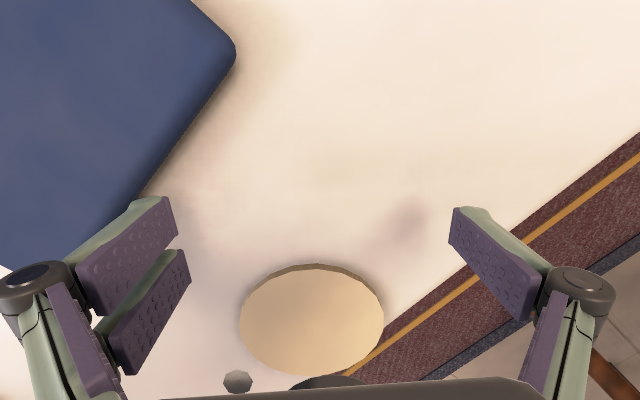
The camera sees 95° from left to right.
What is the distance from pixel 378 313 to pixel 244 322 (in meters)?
0.091

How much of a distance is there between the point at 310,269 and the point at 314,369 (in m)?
0.092

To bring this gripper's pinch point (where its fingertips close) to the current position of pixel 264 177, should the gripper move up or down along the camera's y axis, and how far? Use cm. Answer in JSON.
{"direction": "up", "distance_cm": 2.7}

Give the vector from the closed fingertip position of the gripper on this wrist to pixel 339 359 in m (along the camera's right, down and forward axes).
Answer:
(0.016, 0.103, 0.085)

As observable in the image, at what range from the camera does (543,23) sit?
0.137 metres

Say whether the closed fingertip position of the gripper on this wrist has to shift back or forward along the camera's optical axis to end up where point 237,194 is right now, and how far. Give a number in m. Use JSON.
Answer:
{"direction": "forward", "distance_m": 0.034}

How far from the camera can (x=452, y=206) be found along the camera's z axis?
175mm

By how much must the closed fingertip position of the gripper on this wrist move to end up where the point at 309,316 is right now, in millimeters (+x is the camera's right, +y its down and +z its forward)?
(-6, 64, 66)

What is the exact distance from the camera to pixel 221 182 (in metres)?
0.162

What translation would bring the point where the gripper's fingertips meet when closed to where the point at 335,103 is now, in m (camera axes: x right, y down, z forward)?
(0.009, -0.063, 0.016)

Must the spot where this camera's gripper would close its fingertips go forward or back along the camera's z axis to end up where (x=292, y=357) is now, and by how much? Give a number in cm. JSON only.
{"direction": "forward", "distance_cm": 8.2}

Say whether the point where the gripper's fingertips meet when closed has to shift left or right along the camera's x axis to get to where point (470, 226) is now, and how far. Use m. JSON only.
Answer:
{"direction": "right", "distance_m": 0.061}

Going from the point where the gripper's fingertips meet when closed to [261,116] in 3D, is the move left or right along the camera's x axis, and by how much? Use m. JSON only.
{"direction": "left", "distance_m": 0.028}

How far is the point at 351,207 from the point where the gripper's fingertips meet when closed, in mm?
46

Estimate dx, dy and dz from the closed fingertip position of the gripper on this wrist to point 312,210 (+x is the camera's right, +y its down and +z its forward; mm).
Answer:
(-3, -9, 40)

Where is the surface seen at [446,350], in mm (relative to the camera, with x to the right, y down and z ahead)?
(373, 444, 865)

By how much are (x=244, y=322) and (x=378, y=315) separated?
0.091 m

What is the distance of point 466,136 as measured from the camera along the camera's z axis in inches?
6.20

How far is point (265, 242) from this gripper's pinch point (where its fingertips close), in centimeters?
5.8

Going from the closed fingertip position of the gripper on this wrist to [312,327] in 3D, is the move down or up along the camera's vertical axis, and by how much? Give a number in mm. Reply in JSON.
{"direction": "down", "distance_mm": 73}
